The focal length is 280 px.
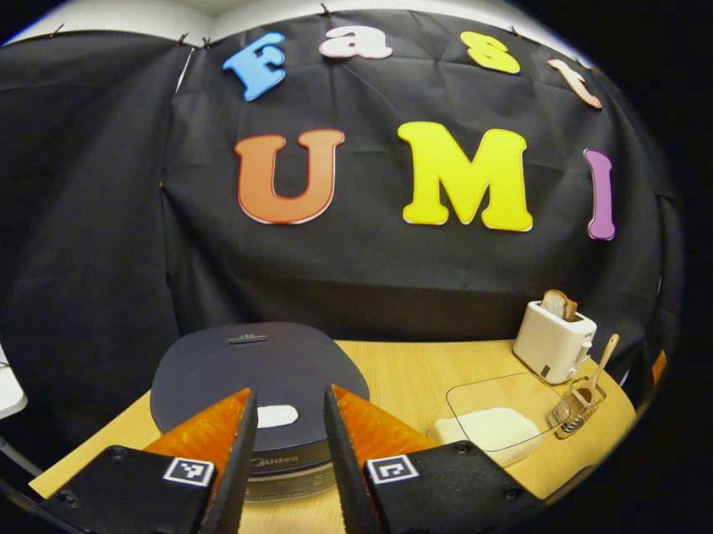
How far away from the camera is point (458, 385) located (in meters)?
0.457

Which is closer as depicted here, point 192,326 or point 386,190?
point 386,190

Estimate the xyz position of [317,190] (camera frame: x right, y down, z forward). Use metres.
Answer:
(-0.089, -0.215, 0.633)

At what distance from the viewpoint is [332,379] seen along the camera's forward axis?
8.57 inches

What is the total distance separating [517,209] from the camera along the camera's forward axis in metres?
0.543

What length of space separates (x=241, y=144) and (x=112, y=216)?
459 millimetres

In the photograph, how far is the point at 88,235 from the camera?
458mm

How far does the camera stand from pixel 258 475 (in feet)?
0.421

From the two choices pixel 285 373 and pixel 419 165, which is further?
pixel 419 165

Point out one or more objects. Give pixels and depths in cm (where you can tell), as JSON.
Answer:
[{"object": "table", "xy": [406, 377], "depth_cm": 49.9}, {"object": "white toaster", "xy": [552, 340]}, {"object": "dark rice cooker", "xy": [260, 373], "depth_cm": 21.3}, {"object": "wire chopstick holder", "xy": [573, 405]}]

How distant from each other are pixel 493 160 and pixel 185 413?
0.728 m

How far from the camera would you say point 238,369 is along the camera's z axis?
215 mm

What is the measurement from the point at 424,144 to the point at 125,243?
34.19 inches

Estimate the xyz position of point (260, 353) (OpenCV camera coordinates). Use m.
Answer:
(-0.097, 0.103, 0.251)

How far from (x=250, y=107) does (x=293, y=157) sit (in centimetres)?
27.0

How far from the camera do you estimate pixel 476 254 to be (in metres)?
0.588

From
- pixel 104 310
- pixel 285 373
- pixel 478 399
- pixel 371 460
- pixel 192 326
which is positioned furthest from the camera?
pixel 192 326

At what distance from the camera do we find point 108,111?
41.2 cm
